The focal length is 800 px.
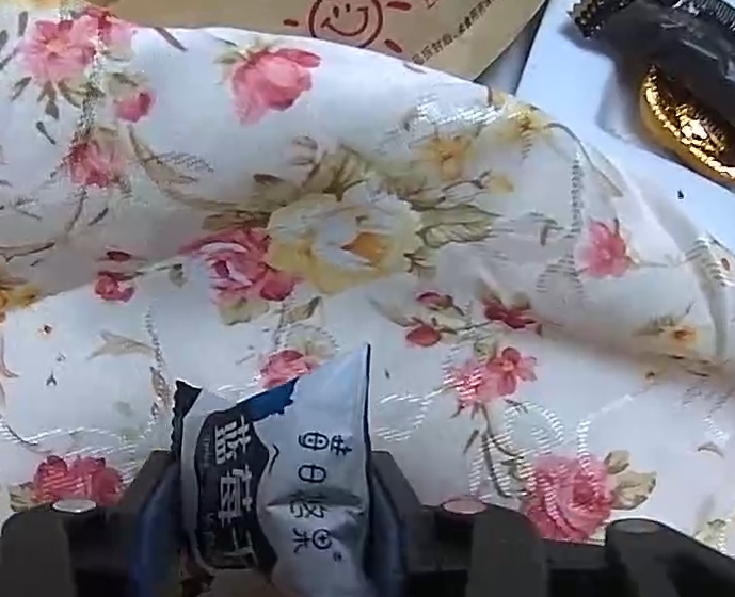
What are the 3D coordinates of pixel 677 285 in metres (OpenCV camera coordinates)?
(0.061, -0.002, 0.148)

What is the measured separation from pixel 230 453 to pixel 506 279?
67 mm

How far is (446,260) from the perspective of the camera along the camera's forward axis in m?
0.165

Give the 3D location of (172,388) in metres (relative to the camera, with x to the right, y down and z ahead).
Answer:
(-0.044, 0.020, 0.175)

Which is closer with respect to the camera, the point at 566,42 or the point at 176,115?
the point at 176,115

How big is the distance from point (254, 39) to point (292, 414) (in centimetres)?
6.4

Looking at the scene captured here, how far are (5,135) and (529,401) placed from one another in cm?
12.5

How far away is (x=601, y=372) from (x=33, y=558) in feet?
0.445

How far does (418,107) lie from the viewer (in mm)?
137

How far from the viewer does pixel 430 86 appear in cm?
13.8

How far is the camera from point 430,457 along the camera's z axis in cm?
17.5

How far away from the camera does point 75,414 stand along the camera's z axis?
0.562 ft

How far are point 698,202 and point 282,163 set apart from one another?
103mm

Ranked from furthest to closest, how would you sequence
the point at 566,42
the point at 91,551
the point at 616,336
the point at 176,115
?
1. the point at 566,42
2. the point at 616,336
3. the point at 176,115
4. the point at 91,551

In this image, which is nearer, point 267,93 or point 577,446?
point 267,93

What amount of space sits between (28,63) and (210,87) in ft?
0.101

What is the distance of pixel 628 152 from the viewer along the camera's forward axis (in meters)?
0.182

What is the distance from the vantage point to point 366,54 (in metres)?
0.139

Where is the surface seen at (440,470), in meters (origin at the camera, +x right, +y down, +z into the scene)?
(0.017, 0.038, 0.175)

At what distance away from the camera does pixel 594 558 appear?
0.097 meters

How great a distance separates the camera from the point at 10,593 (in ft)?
0.245

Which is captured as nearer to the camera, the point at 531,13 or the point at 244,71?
the point at 244,71

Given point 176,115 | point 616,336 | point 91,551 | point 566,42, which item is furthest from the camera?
point 566,42
